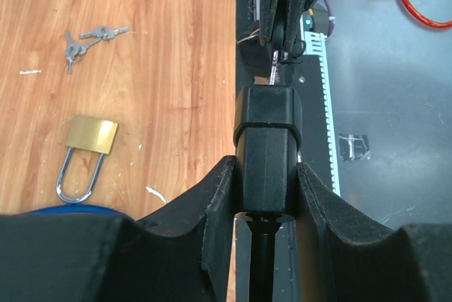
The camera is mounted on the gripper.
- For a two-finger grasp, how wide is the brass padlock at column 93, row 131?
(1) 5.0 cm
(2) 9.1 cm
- 1
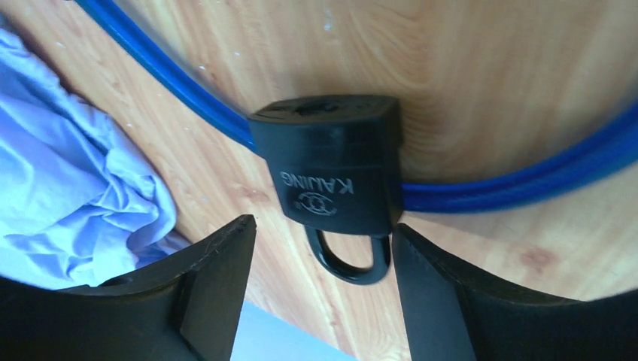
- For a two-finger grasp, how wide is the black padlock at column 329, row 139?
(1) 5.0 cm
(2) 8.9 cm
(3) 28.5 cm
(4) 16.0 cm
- 1
